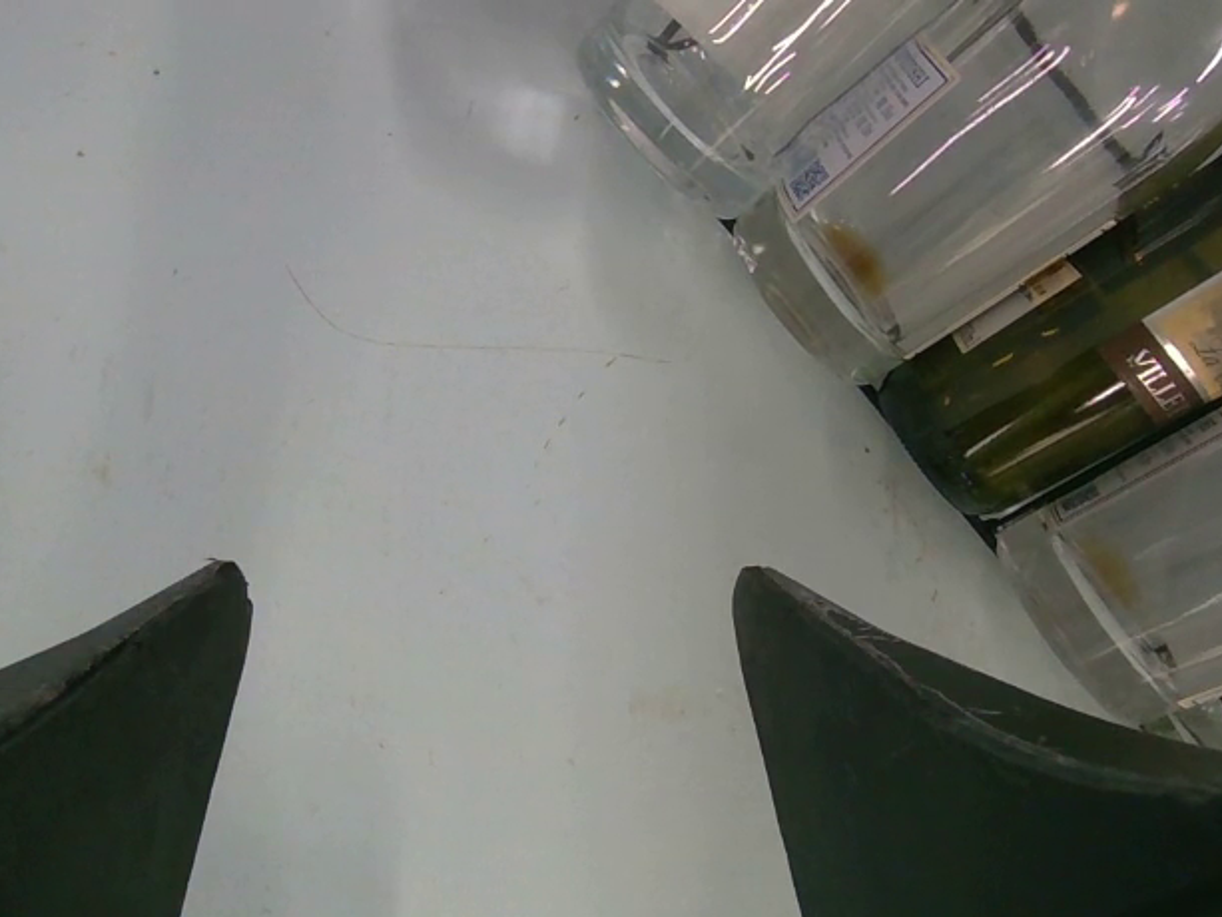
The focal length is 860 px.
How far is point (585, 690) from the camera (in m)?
0.339
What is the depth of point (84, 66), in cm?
34.5
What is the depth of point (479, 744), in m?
0.328
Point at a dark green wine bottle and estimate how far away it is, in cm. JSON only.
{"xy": [1185, 304], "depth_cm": 27.8}
